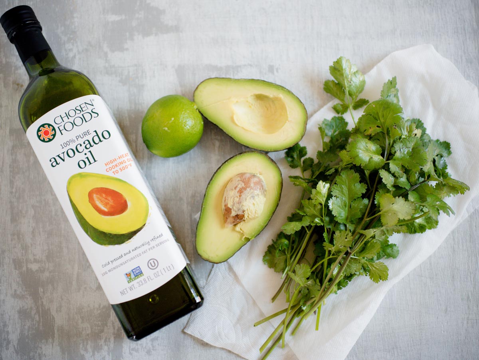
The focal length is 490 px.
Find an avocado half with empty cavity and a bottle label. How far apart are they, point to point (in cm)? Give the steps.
Avocado half with empty cavity: at (253, 111), depth ~ 44.4 cm
Bottle label: at (107, 199), depth ~ 39.6 cm
Offset in the image plane ~ 14.3 cm
Depth offset = 44.4 - 39.6 = 4.8 cm
Distance = sqrt(offset in the image plane**2 + depth offset**2) = sqrt(14.3**2 + 4.8**2) = 15.1 cm
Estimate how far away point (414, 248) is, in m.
0.450
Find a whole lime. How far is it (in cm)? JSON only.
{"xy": [172, 126], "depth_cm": 41.4}
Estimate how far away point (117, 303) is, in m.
0.404
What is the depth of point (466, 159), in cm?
45.8
